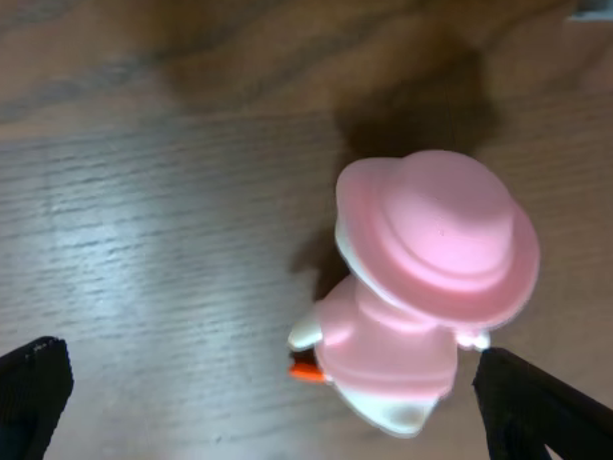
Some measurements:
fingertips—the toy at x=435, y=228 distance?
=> Looks like 6 cm.
